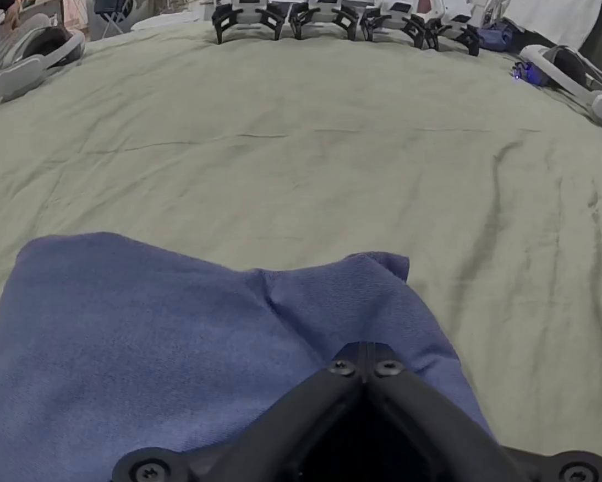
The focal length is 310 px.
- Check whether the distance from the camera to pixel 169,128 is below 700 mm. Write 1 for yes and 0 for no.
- 1
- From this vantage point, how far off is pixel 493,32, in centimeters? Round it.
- 68 cm.
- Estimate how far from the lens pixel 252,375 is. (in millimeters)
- 119 mm.
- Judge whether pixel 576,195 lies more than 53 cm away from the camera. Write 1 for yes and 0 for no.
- 0
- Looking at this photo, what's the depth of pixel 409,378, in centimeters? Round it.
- 8 cm.
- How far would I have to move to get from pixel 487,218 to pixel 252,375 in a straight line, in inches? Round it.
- 7 in.
